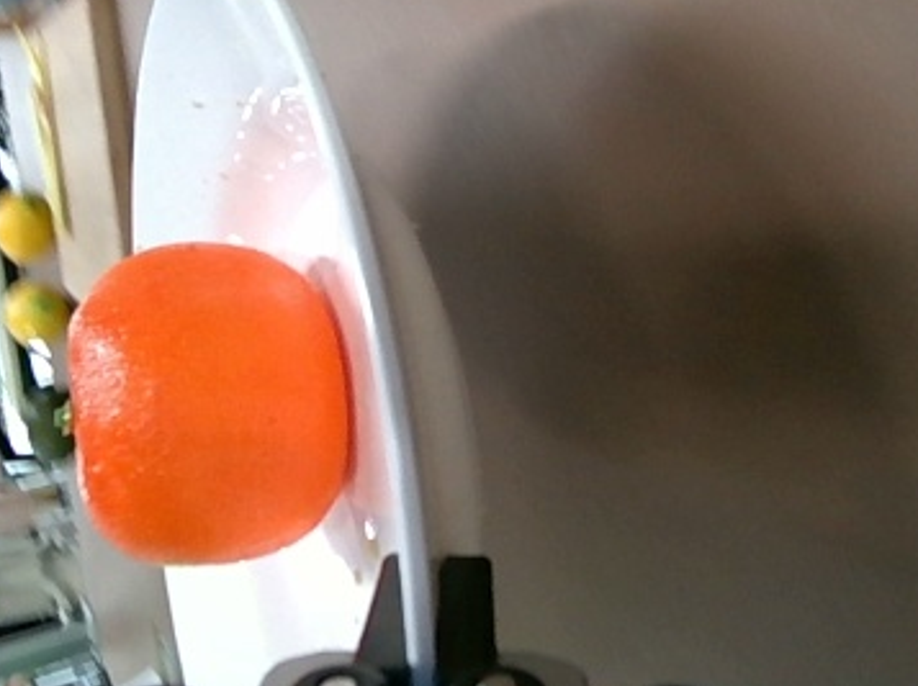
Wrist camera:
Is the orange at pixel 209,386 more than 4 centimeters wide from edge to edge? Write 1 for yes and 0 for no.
1
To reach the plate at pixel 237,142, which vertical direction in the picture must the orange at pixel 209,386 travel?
up
